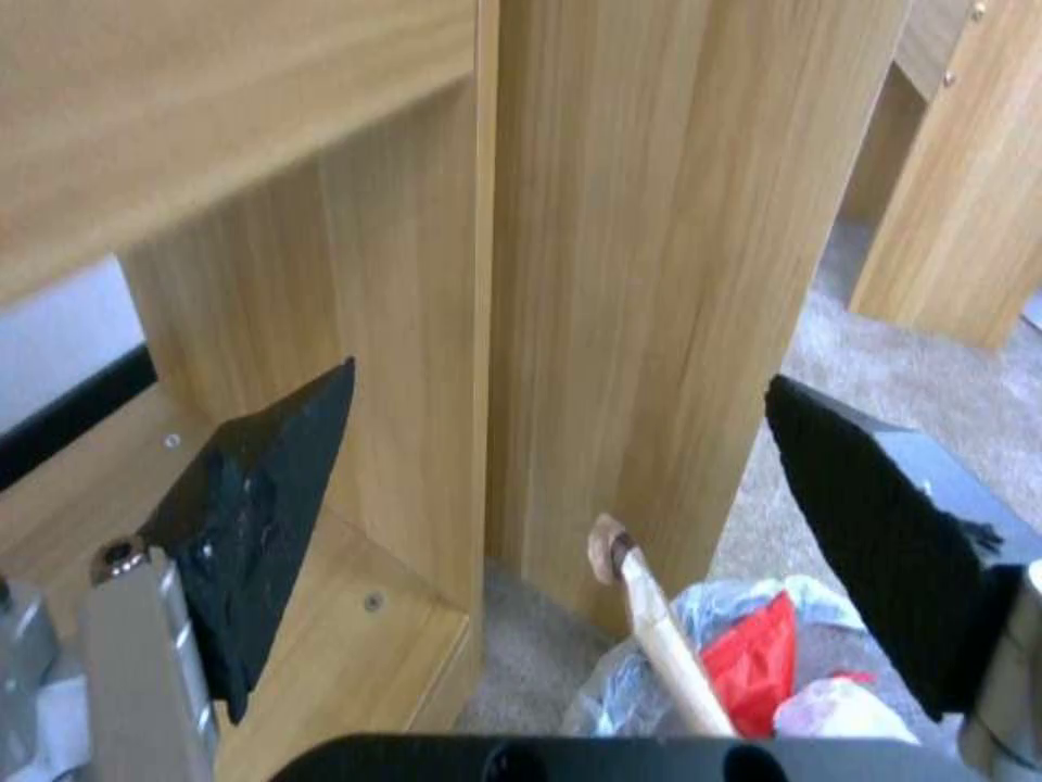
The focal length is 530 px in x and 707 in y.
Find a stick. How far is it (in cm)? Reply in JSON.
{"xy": [663, 635], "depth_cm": 21.6}
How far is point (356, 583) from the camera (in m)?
0.424
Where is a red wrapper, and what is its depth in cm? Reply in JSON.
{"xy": [760, 667], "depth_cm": 22.9}
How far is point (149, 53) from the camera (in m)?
0.120
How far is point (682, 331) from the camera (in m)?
0.336
